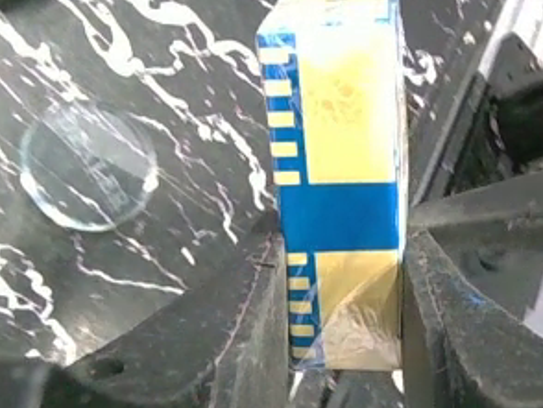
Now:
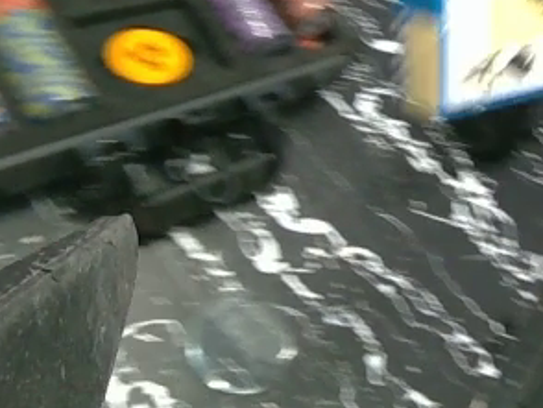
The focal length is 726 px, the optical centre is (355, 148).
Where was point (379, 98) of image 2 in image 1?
out of view
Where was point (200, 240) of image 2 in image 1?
[25, 31]
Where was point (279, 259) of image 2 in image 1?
[133, 57]
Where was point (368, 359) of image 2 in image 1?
[254, 178]
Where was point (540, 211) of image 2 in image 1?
[434, 5]
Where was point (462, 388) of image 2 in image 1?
hidden
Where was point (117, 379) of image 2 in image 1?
out of view
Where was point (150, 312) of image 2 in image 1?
out of view
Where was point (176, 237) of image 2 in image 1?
out of view
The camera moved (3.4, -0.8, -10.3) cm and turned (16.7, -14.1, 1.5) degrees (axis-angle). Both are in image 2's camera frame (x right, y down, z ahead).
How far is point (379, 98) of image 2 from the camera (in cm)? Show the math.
In image 1: out of view, so can't triangulate
Depth ≈ 63.3 cm
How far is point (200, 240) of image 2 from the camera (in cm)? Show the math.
In image 1: (25, 31)
Lens distortion: small
Corrected for the turn = (25, 31) rotated by (-16.7, 14.1, -1.5) degrees = (224, 252)
Disparity in x = 224 - 200 = 24 px
Pixels from centre = 224 - 355 = -131 px
Depth = (focal length * move right - pixels from centre * move ahead) / disparity = (726 * 3.4 - (-131) * (-10.3)) / 24 = (2468.4 - 1349.3) / 24 = 1119.1 / 24 = 46.6 cm
